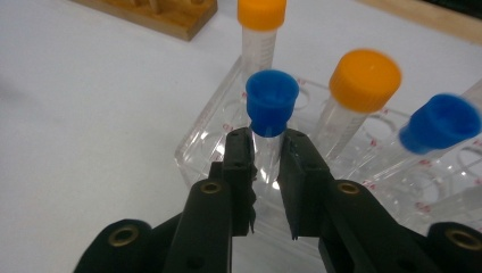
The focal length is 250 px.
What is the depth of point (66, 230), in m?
0.16
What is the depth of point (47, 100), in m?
0.22
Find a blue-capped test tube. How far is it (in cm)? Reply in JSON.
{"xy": [272, 87], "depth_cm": 7.1}
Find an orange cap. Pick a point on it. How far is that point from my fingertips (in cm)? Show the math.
Where the fingertips would meet: pixel (260, 150), depth ≈ 11.2 cm
Orange cap: pixel (365, 81), depth ≈ 8.0 cm
Forward = object depth - fingertip depth = 8.0 - 11.2 = -3.2 cm
Right of the fingertips ≈ 3.2 cm
Down from the fingertips ≈ -2.4 cm
Straight-line distance = sqrt(forward^2 + right^2 + down^2) = sqrt((-3.2)^2 + 3.2^2 + (-2.4)^2) = 5.1 cm
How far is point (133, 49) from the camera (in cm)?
25.8
